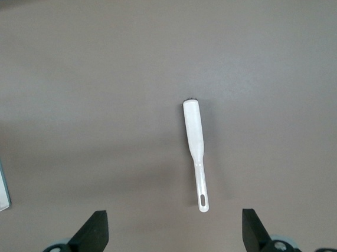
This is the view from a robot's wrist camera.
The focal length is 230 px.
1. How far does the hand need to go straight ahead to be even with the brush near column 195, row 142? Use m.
0.404 metres or so.
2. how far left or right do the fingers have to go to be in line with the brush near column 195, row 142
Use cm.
2.8 centimetres right.
